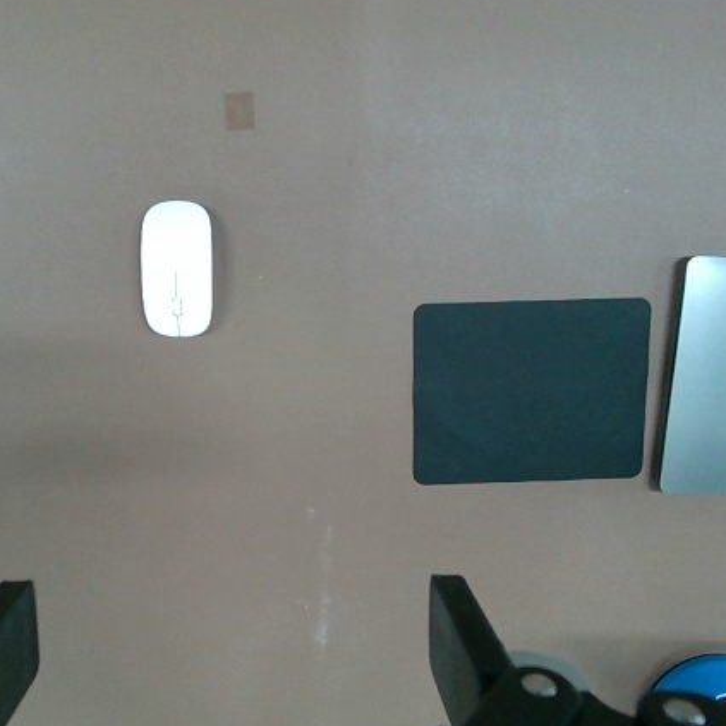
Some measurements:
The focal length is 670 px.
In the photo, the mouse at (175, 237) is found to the left of the gripper.
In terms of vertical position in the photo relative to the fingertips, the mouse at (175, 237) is further up.
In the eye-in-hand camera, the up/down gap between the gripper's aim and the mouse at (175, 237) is 111mm up.
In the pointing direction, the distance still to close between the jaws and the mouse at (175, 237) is 397mm.
